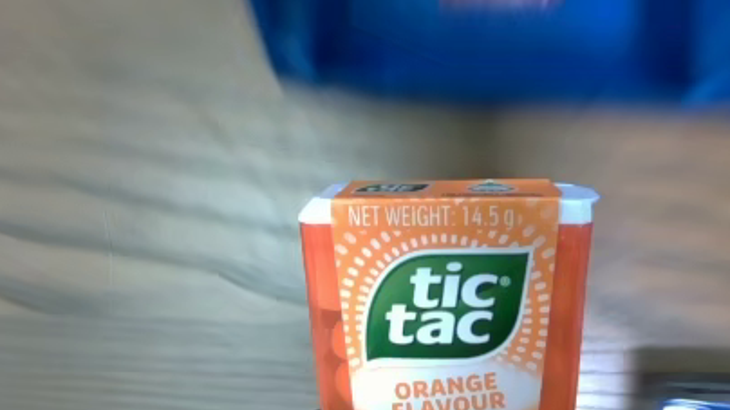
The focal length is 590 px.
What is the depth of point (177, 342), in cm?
17.1
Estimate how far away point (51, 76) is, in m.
0.168
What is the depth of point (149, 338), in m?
0.171
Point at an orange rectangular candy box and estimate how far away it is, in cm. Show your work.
Position in the image: (447, 259)
Edge pixels: (317, 369), (577, 369)
Span in pixels = 577 - 317 = 260 px
Actual span ≈ 3.1 cm
Distance = focal length * actual span / span in pixels = 590 * 3.1 / 260 = 7.0 cm
